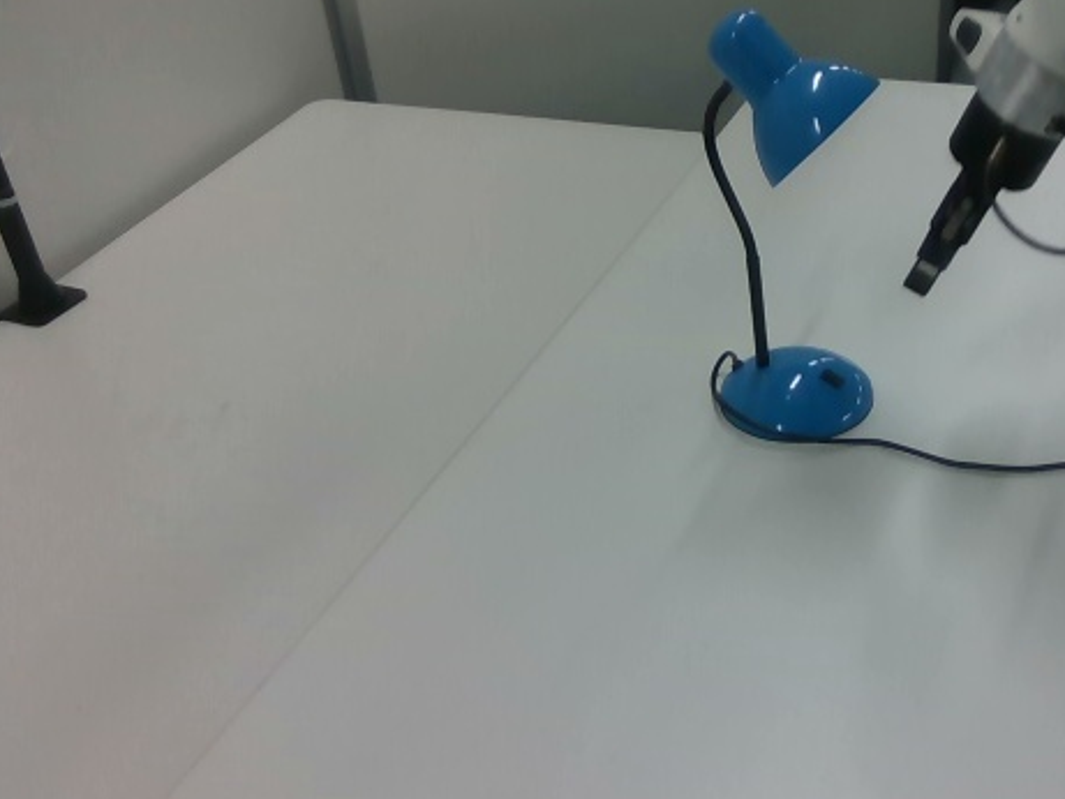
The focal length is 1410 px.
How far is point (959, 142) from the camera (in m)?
1.064
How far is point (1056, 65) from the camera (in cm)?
98.6
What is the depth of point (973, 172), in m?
1.061
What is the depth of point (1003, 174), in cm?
105.4
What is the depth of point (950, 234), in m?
1.071
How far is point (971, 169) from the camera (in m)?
1.061
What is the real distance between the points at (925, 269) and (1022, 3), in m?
0.230
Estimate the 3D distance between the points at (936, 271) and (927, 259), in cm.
1.6
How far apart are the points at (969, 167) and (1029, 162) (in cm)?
4.4
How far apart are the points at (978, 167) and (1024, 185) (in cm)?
4.1
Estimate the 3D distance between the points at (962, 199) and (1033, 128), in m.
0.081
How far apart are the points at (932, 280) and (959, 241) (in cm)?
9.3
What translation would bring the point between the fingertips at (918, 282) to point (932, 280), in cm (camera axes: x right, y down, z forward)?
0.9, 0.0, -1.5
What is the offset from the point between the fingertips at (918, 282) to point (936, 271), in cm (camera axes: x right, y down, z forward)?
1.2, -0.7, -2.1
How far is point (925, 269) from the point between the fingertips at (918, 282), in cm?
2.8
